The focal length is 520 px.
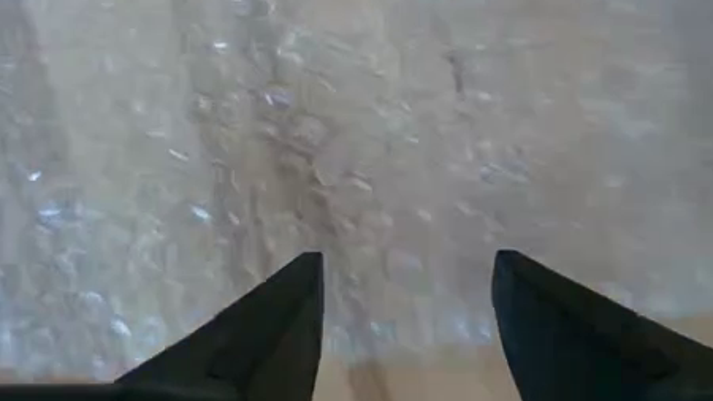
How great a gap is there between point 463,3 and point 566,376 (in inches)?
3.19

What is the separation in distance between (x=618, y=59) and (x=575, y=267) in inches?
1.87

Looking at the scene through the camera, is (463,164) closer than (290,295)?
No

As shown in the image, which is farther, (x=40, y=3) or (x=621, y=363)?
(x=40, y=3)

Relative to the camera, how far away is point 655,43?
112 mm

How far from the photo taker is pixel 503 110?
0.376 feet

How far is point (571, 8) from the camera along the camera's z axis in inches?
4.45

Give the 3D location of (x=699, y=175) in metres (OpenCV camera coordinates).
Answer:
(0.076, -0.006, 0.111)

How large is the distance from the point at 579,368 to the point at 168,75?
10.3 centimetres

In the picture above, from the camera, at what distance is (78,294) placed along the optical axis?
12.1 centimetres

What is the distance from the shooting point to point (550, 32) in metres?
0.11

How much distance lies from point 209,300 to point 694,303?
0.358 ft

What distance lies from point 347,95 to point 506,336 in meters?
0.06

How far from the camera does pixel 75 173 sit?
121 mm

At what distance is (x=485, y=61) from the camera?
4.51 inches

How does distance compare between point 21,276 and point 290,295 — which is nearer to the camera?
point 290,295

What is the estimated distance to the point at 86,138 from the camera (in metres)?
0.12

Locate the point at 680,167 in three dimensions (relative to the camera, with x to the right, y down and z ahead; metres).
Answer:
(0.072, -0.007, 0.112)

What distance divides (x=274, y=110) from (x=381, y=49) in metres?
0.03

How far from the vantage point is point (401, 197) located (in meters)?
0.12

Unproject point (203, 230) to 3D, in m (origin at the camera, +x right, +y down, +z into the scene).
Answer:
(-0.035, 0.007, 0.119)
